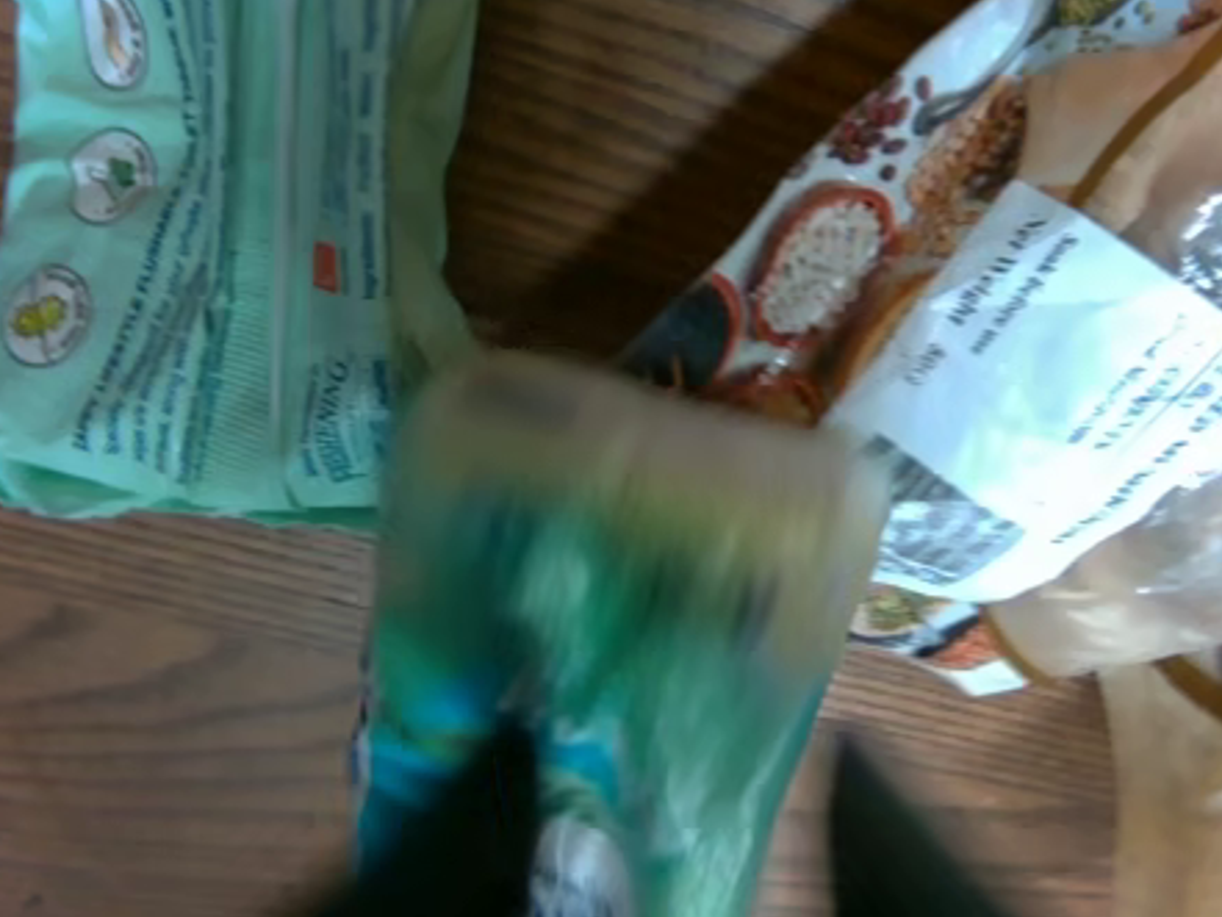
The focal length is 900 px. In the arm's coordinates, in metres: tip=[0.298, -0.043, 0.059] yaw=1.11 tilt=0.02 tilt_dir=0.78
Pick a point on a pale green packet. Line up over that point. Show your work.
Pale green packet: at (214, 311)
Where the gripper would land: (662, 762)
Offset right in the picture: about -0.053 m
Offset up in the picture: about 0.040 m
Picture right, in the arm's axes = (cos(yaw), sin(yaw)) = (cos(1.11), sin(1.11)) = (0.445, 0.896)
Picture up, in the arm's axes = (-sin(yaw), cos(yaw)) = (-0.896, 0.445)
Move = offset right * picture right + offset up * picture up = -0.053 * (0.445, 0.896) + 0.040 * (-0.896, 0.445) = (-0.059, -0.030) m
New position = tip + move = (0.298, -0.043) + (-0.059, -0.030) = (0.239, -0.073) m
Distance to move = sqrt((-0.059)^2 + (-0.030)^2) = 0.066 m
Lined up to begin with (within 0.02 m)? 0.066 >= 0.02, so no
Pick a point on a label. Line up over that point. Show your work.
Label: at (1065, 389)
Where the gripper would land: (662, 762)
Offset right in the picture: about 0.043 m
Offset up in the picture: about 0.036 m
Picture right, in the arm's axes = (cos(yaw), sin(yaw)) = (cos(1.11), sin(1.11)) = (0.445, 0.896)
Picture up, in the arm's axes = (-sin(yaw), cos(yaw)) = (-0.896, 0.445)
Move = offset right * picture right + offset up * picture up = 0.043 * (0.445, 0.896) + 0.036 * (-0.896, 0.445) = (-0.013, 0.055) m
New position = tip + move = (0.298, -0.043) + (-0.013, 0.055) = (0.285, 0.012) m
Distance to move = sqrt((-0.013)^2 + 0.055^2) = 0.057 m
Lined up to begin with (within 0.02 m)? 0.057 >= 0.02, so no
